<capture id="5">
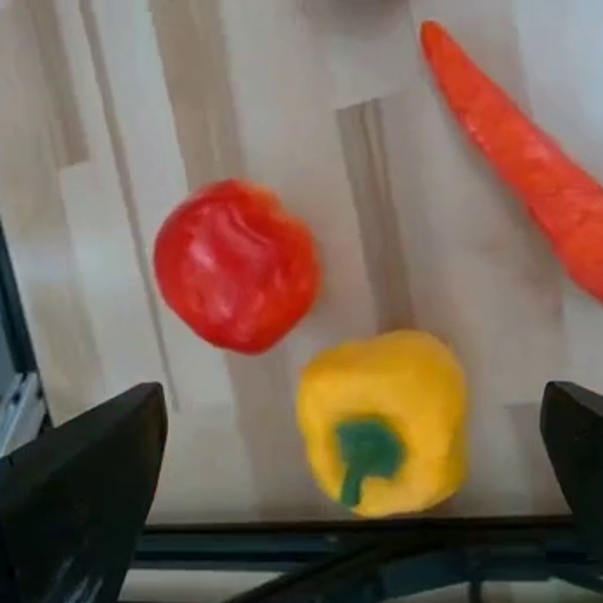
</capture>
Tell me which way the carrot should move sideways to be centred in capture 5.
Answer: left
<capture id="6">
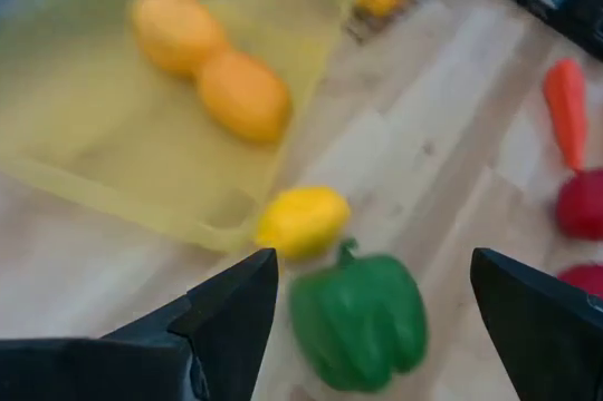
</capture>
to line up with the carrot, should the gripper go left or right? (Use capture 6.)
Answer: right
